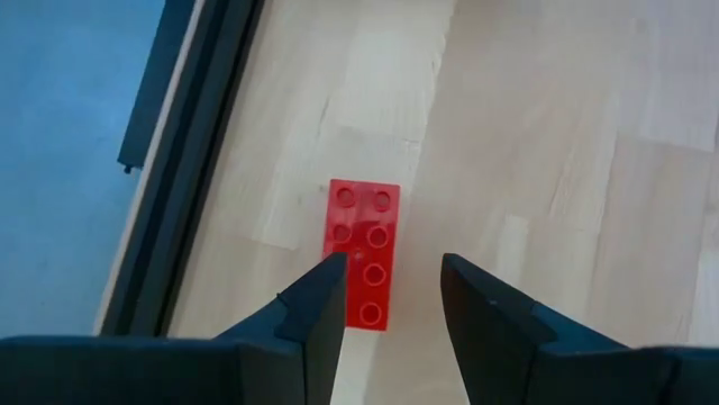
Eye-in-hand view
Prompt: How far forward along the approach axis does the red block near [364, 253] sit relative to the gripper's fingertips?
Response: 4.5 centimetres.

